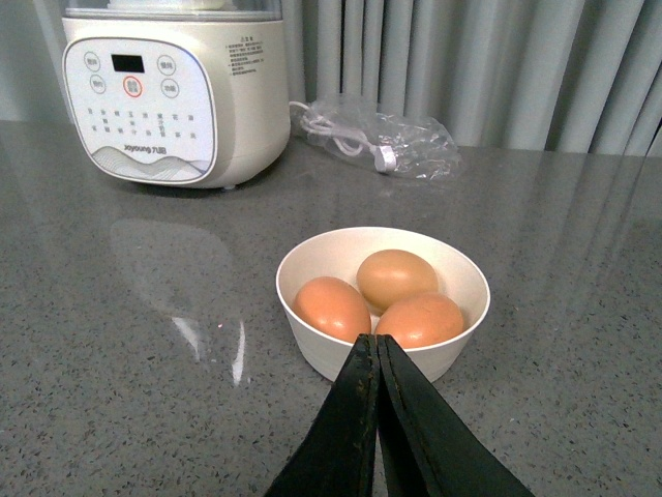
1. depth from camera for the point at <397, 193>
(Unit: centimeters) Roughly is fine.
approx. 47 centimeters
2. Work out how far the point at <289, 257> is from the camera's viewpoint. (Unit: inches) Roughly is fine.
approx. 10 inches
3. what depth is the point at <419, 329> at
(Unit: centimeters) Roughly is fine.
approx. 21 centimeters
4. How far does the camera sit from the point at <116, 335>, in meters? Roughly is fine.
approx. 0.26 meters
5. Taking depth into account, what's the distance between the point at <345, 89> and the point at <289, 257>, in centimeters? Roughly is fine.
approx. 44 centimeters
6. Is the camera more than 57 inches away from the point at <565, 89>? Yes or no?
no
